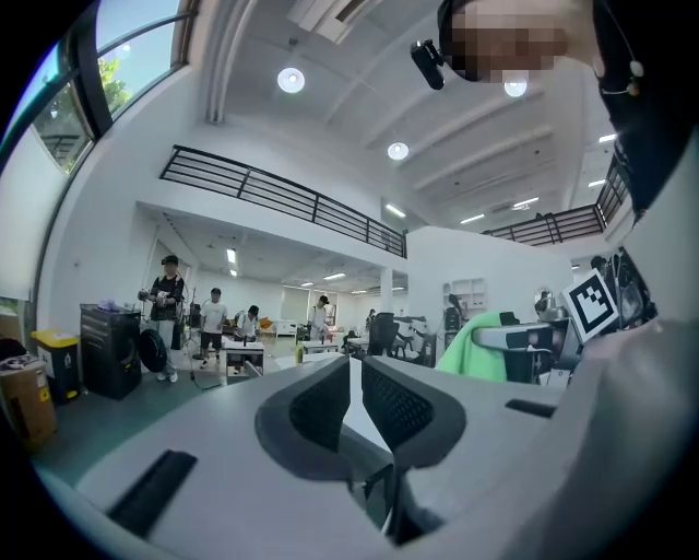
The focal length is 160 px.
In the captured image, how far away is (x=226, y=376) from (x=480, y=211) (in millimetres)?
9709

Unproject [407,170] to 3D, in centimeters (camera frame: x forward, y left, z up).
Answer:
(491.3, -197.0, 369.8)

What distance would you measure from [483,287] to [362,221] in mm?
3089

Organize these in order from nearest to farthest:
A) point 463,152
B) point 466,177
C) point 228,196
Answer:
point 228,196
point 463,152
point 466,177

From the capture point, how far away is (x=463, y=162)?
13.498ft

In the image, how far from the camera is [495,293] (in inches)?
104.38

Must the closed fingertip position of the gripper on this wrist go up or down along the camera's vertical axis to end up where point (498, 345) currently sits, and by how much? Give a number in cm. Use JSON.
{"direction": "down", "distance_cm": 3.1}

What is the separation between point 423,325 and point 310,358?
3170mm

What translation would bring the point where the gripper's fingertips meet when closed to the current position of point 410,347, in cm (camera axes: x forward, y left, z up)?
(264.1, -106.7, -121.4)

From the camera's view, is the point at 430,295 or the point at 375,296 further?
the point at 375,296

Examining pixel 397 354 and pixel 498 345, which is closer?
pixel 498 345

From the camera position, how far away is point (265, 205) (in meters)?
2.688

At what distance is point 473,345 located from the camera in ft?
0.646

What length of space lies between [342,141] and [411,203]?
3.079 meters

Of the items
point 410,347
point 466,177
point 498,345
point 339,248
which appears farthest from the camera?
point 466,177

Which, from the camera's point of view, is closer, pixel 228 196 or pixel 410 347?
pixel 228 196

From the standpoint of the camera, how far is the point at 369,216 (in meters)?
4.331

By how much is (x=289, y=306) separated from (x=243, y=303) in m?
1.783

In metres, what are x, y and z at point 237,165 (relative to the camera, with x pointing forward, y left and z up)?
(2.301, 2.059, 2.035)

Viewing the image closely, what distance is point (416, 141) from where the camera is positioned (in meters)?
3.870

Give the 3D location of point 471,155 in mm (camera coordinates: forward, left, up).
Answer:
(3850, -3875, 3911)

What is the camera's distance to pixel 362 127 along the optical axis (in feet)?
11.893

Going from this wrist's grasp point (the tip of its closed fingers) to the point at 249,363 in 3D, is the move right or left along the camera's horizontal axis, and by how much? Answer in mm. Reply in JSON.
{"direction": "left", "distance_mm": 556}

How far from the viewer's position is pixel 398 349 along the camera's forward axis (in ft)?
7.883

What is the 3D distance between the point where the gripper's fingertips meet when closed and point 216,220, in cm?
296.5

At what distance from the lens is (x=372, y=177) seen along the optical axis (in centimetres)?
438.6

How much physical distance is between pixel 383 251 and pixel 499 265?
8.683ft
